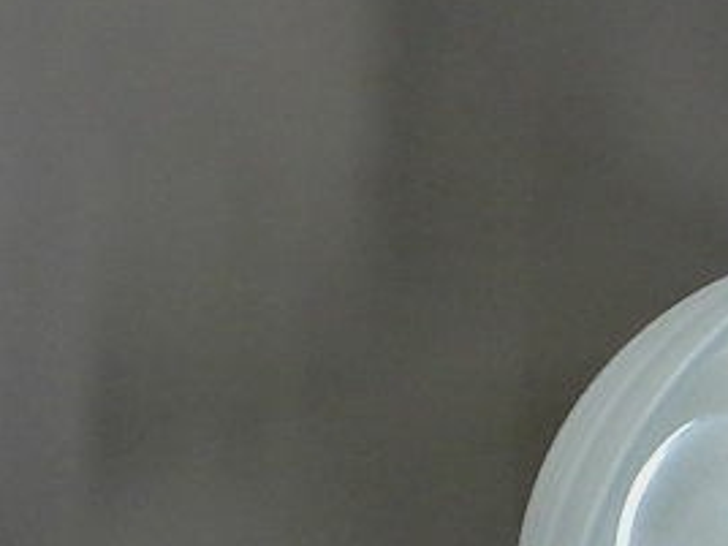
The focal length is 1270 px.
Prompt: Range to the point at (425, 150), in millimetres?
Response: roughly 253 millimetres

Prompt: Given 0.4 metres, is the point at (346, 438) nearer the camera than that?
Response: yes

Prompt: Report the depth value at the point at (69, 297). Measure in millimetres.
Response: roughly 240 millimetres

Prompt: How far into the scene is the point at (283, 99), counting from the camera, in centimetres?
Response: roughly 24.4 centimetres

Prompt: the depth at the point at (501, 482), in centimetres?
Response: roughly 26.7 centimetres

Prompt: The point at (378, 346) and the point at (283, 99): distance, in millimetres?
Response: roughly 53 millimetres

